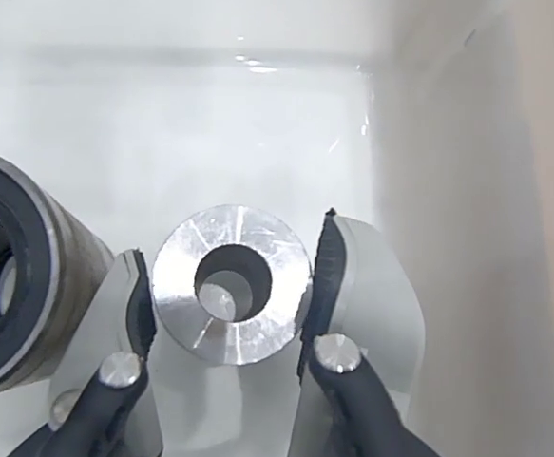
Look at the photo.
- pixel (293, 375) depth beyond pixel (80, 337): 6.1 cm
- depth of pixel (521, 15): 10.4 cm
- farther from camera (pixel (508, 281) vs pixel (131, 96)): pixel (131, 96)
- pixel (272, 74) camera range: 17.5 cm
- pixel (281, 125) depth (from camera): 17.2 cm
- estimated 3D distance, pixel (293, 375) to pixel (80, 337): 8.2 cm
